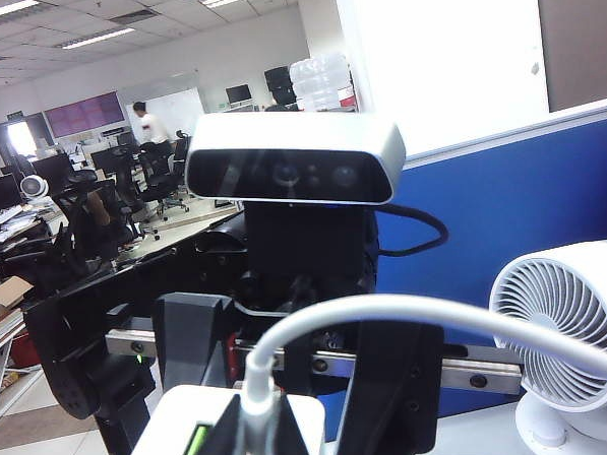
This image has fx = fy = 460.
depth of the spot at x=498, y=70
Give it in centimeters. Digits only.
192
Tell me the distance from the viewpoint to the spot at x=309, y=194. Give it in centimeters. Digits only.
16
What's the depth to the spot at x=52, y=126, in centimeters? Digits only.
608
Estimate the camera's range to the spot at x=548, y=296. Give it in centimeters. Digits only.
57
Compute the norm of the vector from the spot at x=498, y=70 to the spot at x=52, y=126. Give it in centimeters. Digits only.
588
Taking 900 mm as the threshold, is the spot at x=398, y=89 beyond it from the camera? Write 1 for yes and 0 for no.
1
